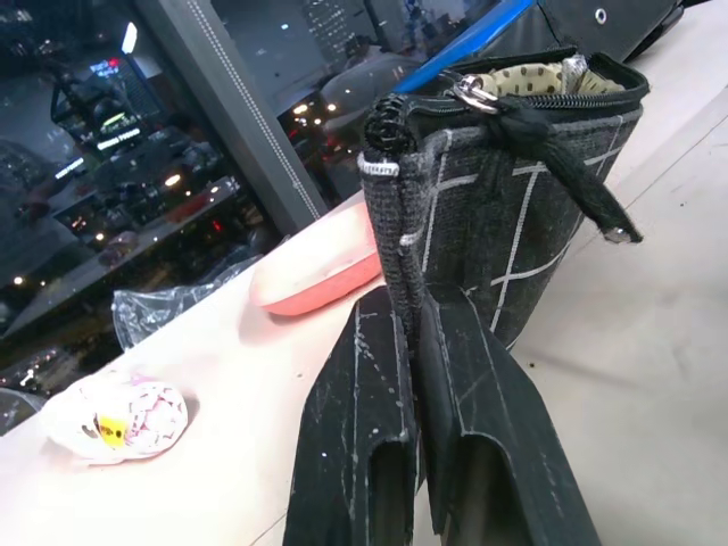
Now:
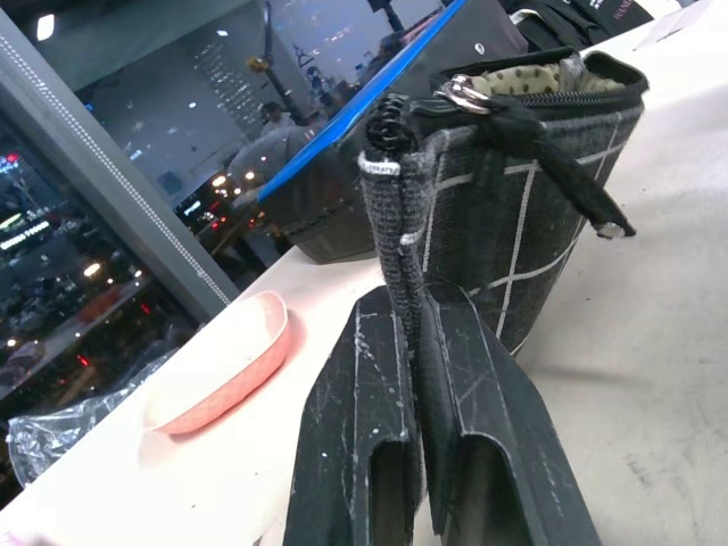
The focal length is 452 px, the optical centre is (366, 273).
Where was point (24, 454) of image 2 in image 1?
[124, 323]
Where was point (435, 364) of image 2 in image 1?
on the gripper
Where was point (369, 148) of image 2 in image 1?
on the gripper
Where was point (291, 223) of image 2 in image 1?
hidden
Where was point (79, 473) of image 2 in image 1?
[184, 339]
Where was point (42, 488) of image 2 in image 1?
[151, 348]
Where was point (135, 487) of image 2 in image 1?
[244, 351]
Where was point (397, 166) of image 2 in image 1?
moved
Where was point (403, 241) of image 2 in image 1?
moved
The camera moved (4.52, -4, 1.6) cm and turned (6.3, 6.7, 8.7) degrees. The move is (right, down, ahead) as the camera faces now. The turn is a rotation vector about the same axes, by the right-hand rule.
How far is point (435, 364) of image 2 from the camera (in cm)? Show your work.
Same point in image 1: it moves with the camera, so can't triangulate
Depth ~ 6.8 cm
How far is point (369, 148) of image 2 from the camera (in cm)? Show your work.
Same point in image 1: it moves with the camera, so can't triangulate
Depth ~ 6.8 cm
